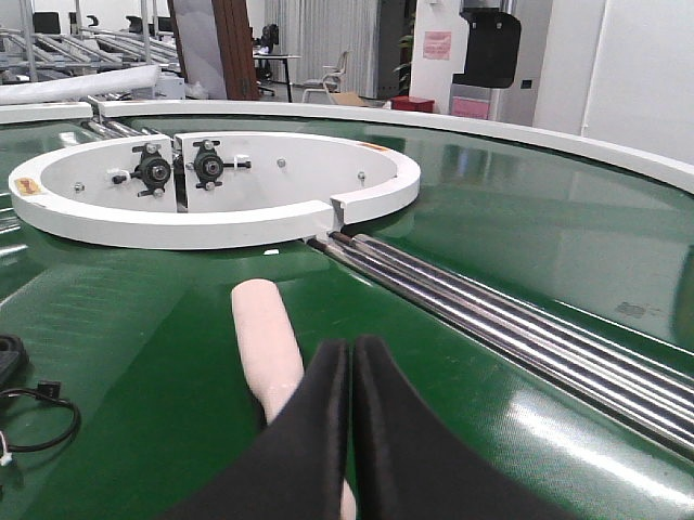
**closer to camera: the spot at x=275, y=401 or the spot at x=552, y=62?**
the spot at x=275, y=401

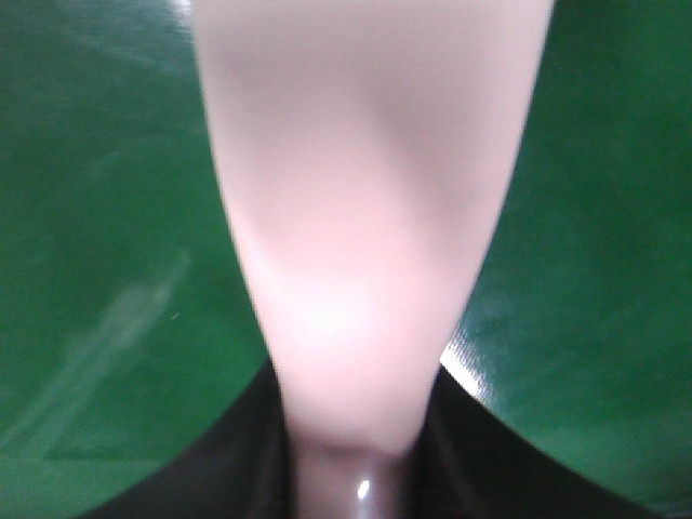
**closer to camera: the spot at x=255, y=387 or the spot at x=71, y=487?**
the spot at x=255, y=387

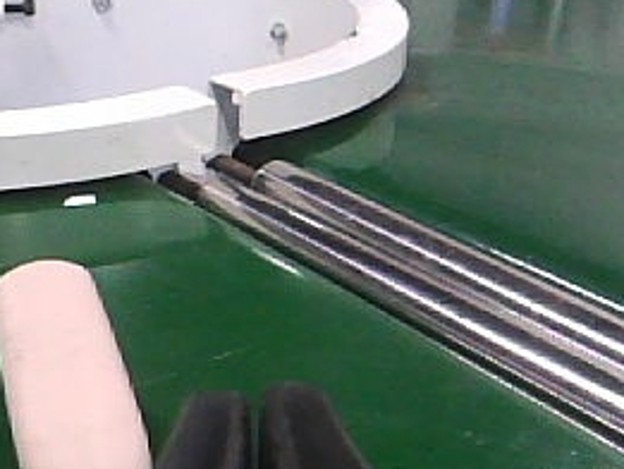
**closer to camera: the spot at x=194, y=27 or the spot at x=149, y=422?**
the spot at x=149, y=422

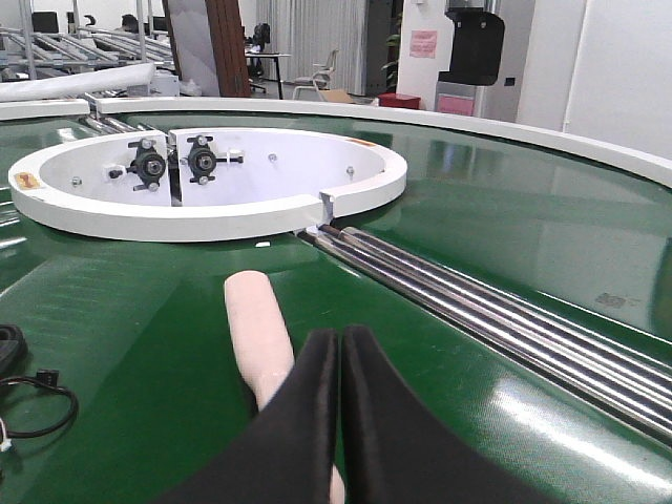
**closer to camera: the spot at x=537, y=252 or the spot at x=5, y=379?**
the spot at x=5, y=379

